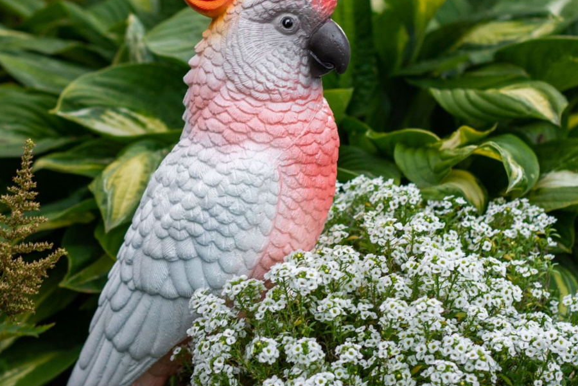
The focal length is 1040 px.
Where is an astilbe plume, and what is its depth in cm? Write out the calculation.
Location: (13, 246)
Edge pixels: (7, 315), (27, 139)
Apparent size = √((27 - 7)² + (315 - 139)²) = 177 px
Actual size ≈ 11.0 cm
Distance = focal length · actual size / apparent size = 1040 · 11.0 / 177 = 64.6 cm
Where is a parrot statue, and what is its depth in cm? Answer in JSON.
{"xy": [215, 186], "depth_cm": 71.0}
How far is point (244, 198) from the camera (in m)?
0.71
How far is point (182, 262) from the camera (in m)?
0.72
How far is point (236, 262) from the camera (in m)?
0.71
